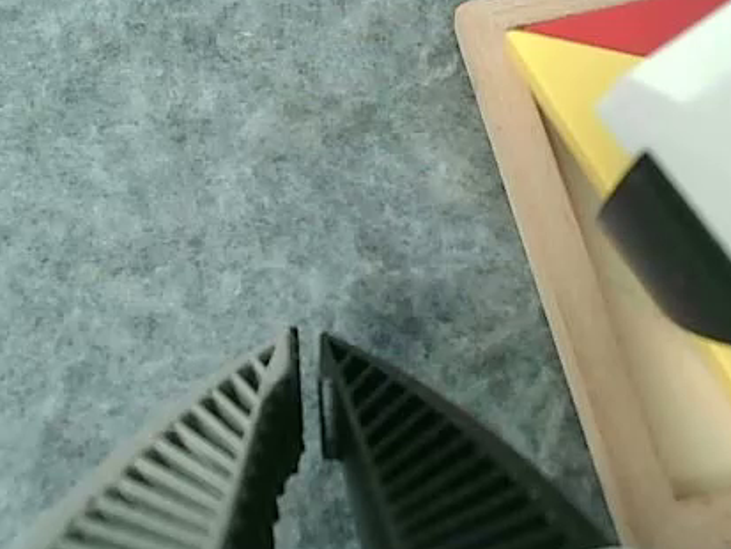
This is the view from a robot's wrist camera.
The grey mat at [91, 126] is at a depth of 19.4 cm.
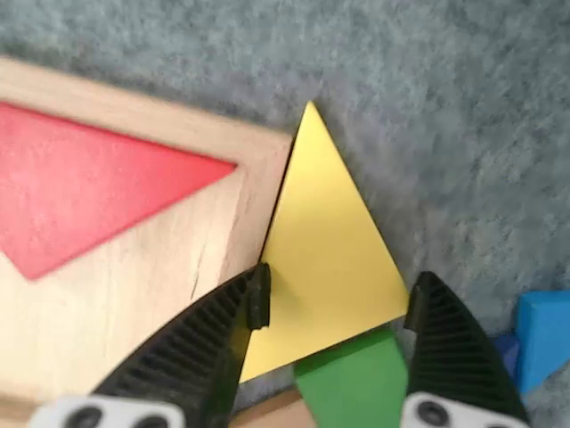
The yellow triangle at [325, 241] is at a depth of 12.0 cm.
